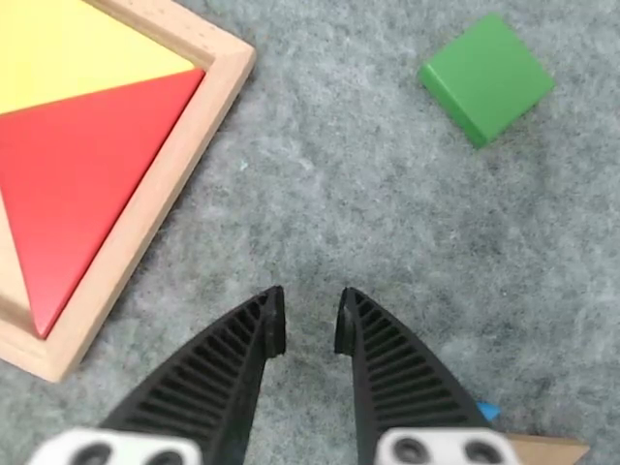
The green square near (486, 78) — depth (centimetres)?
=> 15.5
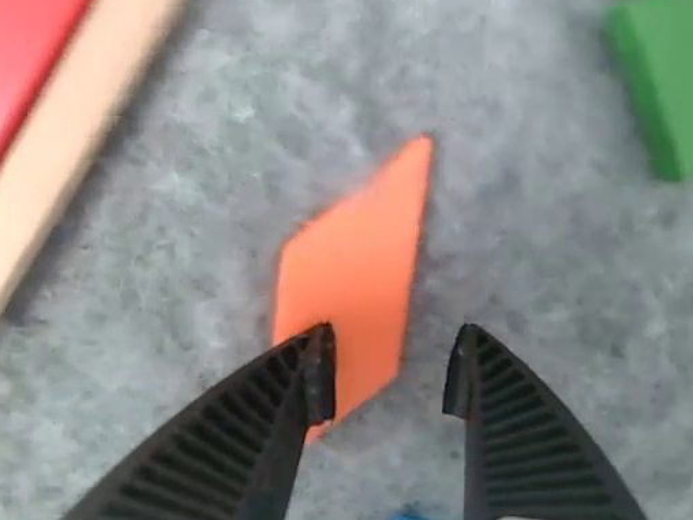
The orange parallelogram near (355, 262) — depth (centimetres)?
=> 12.1
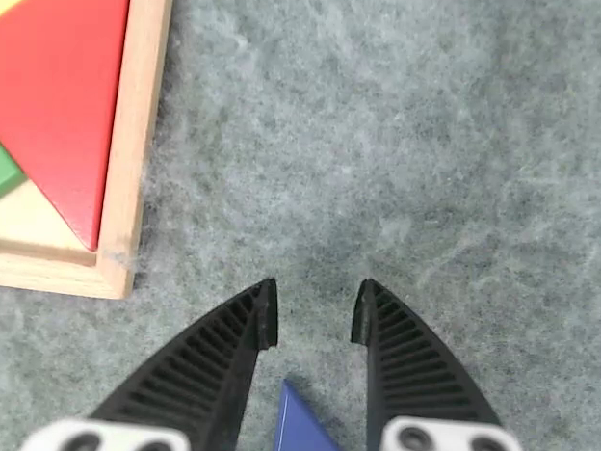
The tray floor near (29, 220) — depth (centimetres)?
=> 14.2
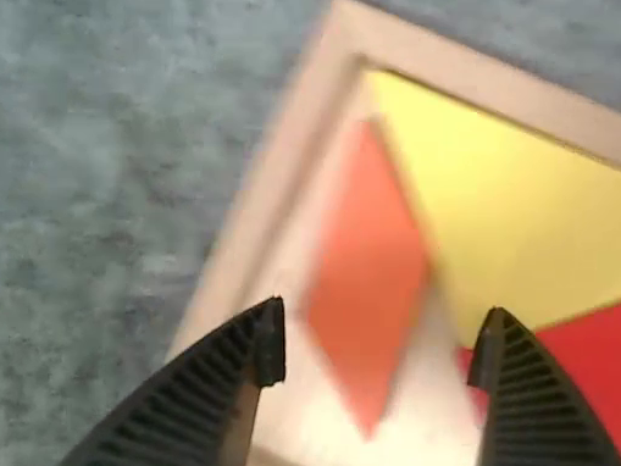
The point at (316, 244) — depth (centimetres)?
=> 13.2
